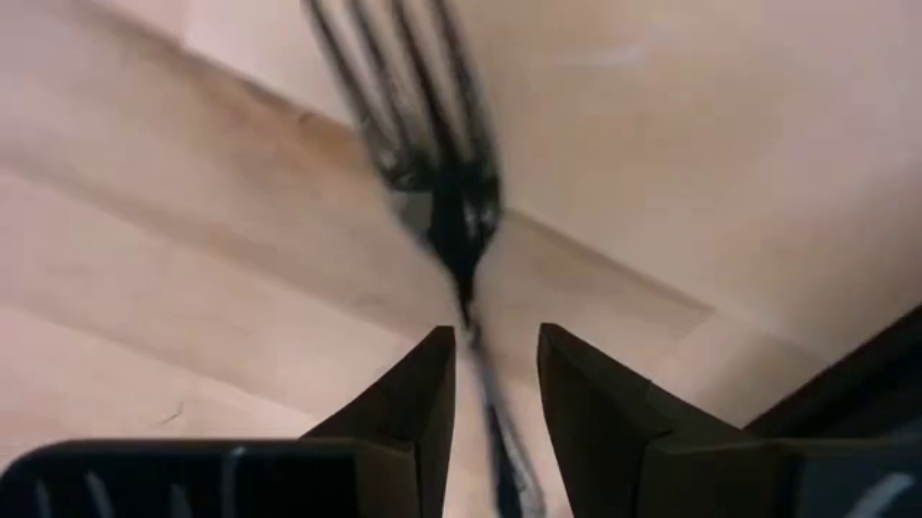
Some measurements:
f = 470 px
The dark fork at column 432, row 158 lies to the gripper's left.
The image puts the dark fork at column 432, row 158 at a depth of 8.9 centimeters.
